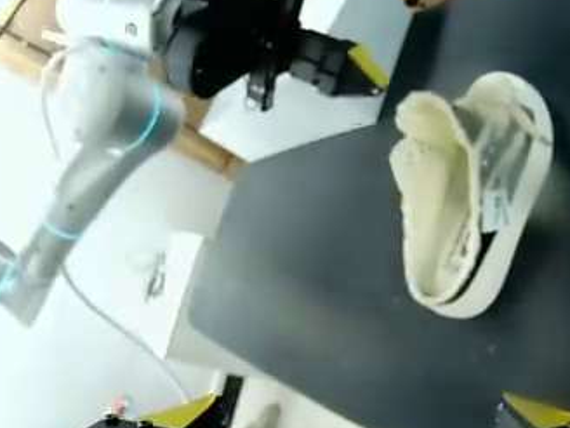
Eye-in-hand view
Q: Tell me the distance from the viewpoint to the spot at pixel [108, 272].
A. 2 feet B. 5 feet C. 1 foot D. 9 feet
A: B
Q: What depth would a depth sensor at the camera report for the spot at pixel [421, 108]?
A. 2 feet B. 1 foot
A: B
Q: Camera distance of the spot at pixel [198, 357]?
A. 4 feet B. 7 feet
A: A
Q: In three-dimensional space, how far apart are the spot at pixel [108, 272] and the spot at pixel [178, 272]? No need to be exact.
A: 1 foot.
Q: Need depth of the spot at pixel [66, 407] from the camera.
A. 6 feet B. 4 feet C. 10 feet
A: B
